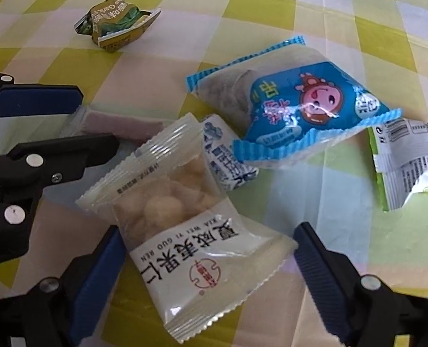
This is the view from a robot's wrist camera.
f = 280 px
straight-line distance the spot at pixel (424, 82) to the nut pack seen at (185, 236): 0.217 m
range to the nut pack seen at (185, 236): 0.106 m
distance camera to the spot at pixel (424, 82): 0.168 m
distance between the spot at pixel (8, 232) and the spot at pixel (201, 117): 0.112 m
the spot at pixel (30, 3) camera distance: 0.219 m
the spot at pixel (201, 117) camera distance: 0.149 m
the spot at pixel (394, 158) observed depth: 0.122 m
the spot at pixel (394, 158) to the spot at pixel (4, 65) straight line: 0.295 m
